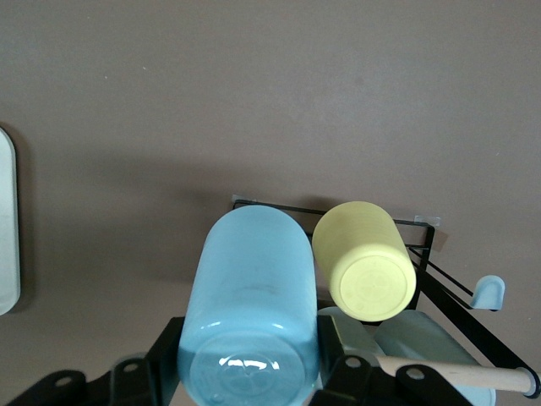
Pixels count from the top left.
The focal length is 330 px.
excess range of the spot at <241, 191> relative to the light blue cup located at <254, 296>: 22.7 cm.
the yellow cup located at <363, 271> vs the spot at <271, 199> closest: The yellow cup located at <363, 271>.
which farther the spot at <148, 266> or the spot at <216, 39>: The spot at <148, 266>.
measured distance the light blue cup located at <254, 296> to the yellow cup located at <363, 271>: 10.4 cm.
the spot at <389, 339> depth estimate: 28.4 cm.
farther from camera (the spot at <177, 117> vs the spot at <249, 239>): The spot at <177, 117>.
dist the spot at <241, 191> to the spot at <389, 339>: 20.5 cm.
